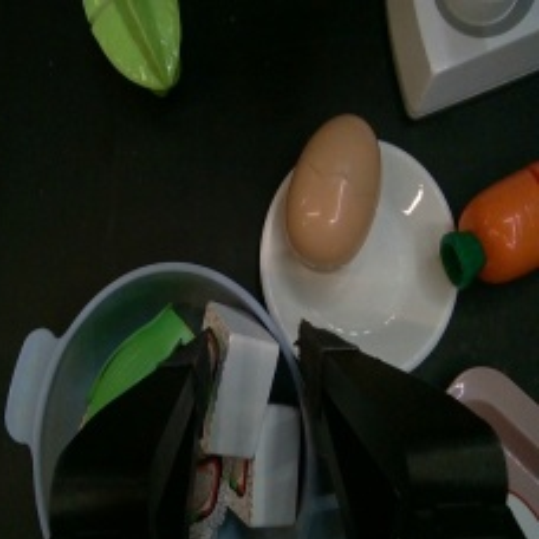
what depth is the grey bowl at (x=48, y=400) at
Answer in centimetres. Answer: About 16.1 cm.
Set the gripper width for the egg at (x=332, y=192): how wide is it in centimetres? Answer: That'd be about 3.9 cm.
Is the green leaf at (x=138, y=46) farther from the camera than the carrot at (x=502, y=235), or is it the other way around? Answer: It would be the green leaf.
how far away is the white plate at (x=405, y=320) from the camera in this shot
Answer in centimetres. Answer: Around 18.6 cm.
